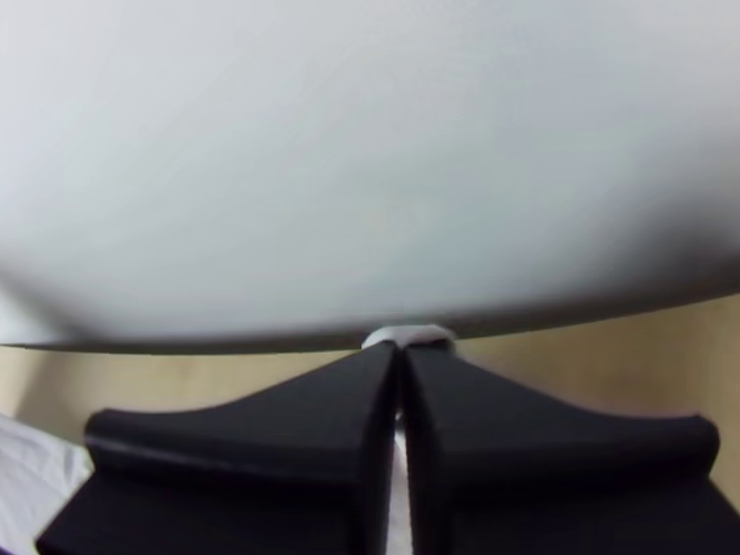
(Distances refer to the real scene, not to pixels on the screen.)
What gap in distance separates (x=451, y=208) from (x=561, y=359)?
0.10m

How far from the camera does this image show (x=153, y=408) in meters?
0.31

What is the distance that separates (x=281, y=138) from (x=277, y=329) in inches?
6.69

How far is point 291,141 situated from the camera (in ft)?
0.66

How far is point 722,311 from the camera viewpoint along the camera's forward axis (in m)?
0.18

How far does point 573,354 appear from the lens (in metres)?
0.21

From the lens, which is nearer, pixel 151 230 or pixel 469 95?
pixel 469 95

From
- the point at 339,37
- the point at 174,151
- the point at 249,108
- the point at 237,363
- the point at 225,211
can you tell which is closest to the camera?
the point at 339,37

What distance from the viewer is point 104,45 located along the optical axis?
16.4 centimetres

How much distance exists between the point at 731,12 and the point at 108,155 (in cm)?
31.5

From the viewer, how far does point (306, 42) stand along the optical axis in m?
0.16

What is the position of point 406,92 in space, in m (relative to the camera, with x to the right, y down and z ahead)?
(0.014, -0.075, 0.173)

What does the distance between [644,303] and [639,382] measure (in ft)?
0.31

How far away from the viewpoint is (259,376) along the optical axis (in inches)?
11.28

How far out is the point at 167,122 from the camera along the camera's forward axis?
19.9 centimetres

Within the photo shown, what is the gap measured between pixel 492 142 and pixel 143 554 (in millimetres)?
191

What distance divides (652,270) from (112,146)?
1.050ft

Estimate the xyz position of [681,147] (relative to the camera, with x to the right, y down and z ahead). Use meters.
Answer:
(0.145, -0.058, 0.168)

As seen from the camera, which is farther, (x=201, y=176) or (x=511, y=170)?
(x=201, y=176)

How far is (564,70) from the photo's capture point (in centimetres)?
15.3

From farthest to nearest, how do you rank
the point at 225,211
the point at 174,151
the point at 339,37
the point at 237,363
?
the point at 237,363, the point at 225,211, the point at 174,151, the point at 339,37

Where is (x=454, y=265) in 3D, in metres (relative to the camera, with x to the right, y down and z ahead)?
(0.047, -0.007, 0.252)

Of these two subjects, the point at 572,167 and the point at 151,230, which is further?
the point at 151,230
